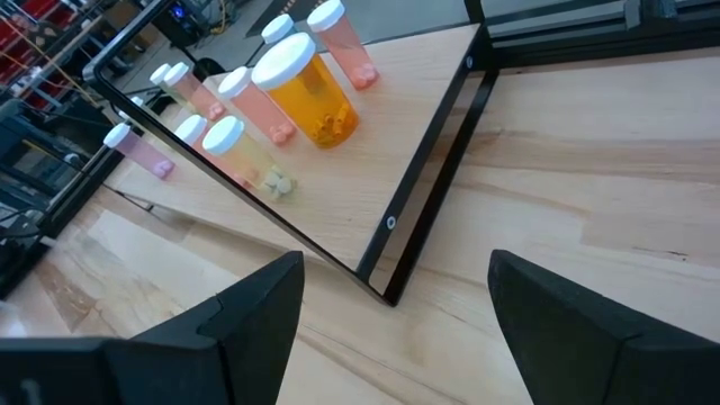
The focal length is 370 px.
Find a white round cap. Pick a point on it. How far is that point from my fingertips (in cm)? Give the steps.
Where the fingertips would meet: pixel (394, 265), depth ≈ 10.9 cm
White round cap: pixel (284, 62), depth ≈ 19.6 cm
Ahead = object depth − fingertip depth = 19.6 − 10.9 = 8.7 cm
Right of the fingertips ≈ -5.0 cm
Down from the fingertips ≈ -9.3 cm
Total distance = √(ahead² + right² + down²) = √(8.7² + (-5.0)² + (-9.3)²) = 13.7 cm
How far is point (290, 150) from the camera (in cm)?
25.3
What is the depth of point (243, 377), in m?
0.069
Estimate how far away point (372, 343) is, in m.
0.216
